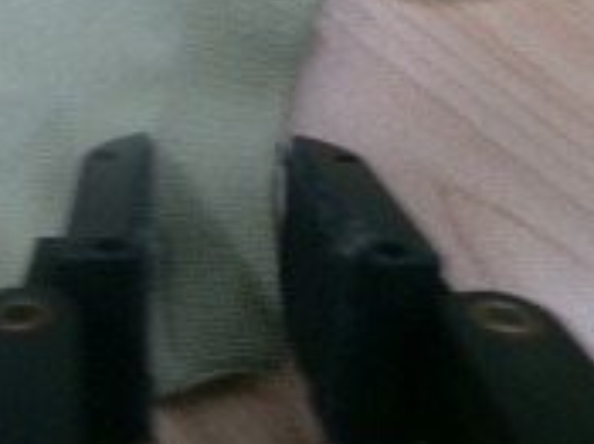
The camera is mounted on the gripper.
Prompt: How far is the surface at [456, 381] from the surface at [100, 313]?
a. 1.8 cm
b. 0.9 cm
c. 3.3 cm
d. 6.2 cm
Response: c

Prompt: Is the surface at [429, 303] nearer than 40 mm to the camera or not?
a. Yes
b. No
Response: b

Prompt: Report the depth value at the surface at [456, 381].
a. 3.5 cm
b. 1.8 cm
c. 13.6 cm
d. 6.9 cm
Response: d

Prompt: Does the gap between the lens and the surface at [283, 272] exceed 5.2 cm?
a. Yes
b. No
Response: a

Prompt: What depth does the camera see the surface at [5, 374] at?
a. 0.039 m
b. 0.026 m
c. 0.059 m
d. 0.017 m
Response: c

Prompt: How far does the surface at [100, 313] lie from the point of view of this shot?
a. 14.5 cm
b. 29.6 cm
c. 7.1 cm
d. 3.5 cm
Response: c

